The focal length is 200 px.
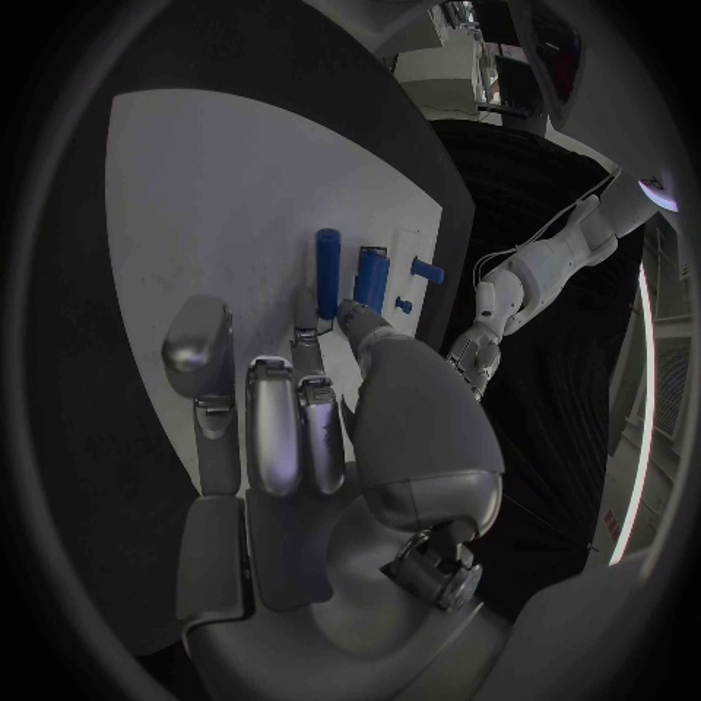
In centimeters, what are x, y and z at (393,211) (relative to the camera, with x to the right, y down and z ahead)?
(5.2, -11.9, 18.8)

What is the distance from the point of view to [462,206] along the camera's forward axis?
0.392 m

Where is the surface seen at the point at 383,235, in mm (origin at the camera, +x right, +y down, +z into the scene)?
(39, -93, 187)

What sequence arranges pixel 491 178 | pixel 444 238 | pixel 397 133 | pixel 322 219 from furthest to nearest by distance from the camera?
pixel 491 178, pixel 444 238, pixel 397 133, pixel 322 219

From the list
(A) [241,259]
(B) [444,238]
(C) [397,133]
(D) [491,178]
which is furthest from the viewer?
(D) [491,178]

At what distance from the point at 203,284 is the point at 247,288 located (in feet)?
0.088

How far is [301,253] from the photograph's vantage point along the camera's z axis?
0.127 metres

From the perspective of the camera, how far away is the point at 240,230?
9.2cm

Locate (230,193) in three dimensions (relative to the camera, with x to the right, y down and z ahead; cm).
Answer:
(-6.0, -6.5, 8.0)

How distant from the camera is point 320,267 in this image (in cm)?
12.3

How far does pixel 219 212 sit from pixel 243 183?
1.8 cm

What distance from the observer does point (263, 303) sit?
119mm

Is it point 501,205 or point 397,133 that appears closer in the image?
point 397,133

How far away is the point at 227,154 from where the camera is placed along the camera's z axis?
0.071 meters

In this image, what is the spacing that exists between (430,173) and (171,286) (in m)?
0.315

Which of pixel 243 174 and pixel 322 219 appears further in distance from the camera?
pixel 322 219

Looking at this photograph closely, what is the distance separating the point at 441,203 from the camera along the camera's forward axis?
0.287 metres

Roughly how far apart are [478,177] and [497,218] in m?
0.250

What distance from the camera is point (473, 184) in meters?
0.940

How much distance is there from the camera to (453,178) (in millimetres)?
299

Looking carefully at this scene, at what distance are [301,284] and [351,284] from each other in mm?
41

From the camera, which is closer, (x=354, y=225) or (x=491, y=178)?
(x=354, y=225)

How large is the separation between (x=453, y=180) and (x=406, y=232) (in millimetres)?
228
